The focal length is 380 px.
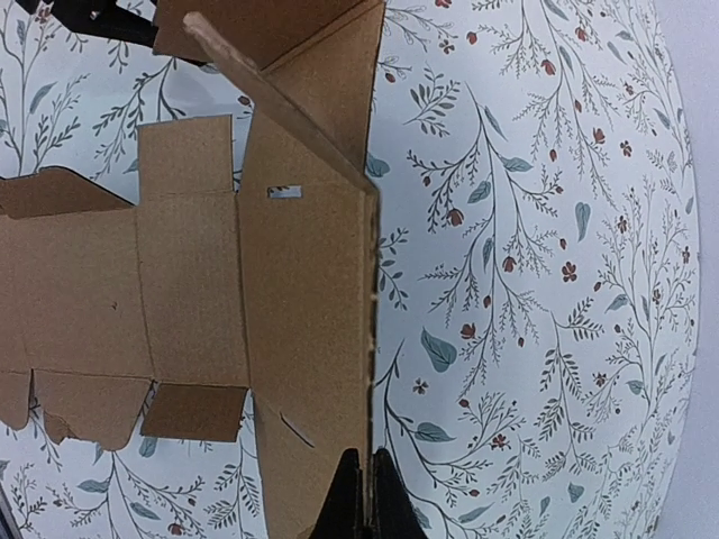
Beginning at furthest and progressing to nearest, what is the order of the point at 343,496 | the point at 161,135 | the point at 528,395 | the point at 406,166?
1. the point at 528,395
2. the point at 406,166
3. the point at 161,135
4. the point at 343,496

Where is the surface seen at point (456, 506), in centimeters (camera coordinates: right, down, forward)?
(7.5, 18.9, 25.6)

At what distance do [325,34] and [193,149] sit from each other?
113 mm

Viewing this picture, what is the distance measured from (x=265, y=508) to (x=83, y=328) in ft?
0.565

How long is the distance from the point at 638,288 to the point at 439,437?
0.754ft

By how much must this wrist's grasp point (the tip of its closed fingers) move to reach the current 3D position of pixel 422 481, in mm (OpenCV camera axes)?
(44, 104, 155)

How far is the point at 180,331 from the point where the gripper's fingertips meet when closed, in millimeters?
160

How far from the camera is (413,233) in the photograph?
24.1 centimetres

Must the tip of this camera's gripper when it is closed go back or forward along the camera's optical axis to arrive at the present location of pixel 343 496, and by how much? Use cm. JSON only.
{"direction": "back", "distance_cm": 2.3}

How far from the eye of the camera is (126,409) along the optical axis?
208 millimetres

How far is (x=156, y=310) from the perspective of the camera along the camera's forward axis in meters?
0.208

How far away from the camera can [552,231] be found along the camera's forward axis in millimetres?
266

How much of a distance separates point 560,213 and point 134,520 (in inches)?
15.61

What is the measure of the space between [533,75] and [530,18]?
6.2 centimetres

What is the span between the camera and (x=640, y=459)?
30.7cm

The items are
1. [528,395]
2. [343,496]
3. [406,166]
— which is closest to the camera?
[343,496]

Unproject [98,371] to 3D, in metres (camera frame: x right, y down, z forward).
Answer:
(-0.178, 0.070, 0.210)

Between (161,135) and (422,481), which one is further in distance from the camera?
(422,481)

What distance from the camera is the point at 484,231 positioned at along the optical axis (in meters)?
0.253

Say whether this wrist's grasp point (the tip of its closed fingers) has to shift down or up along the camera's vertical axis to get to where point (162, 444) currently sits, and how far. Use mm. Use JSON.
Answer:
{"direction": "down", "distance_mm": 63}

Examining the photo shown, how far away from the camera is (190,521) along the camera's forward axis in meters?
0.212

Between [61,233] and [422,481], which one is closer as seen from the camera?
[61,233]

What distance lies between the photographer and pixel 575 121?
0.271 m

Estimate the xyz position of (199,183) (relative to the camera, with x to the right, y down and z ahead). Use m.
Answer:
(-0.093, -0.048, 0.204)

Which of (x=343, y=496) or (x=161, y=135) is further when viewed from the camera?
(x=161, y=135)

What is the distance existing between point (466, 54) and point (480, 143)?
0.072 m

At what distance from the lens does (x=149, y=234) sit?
206mm
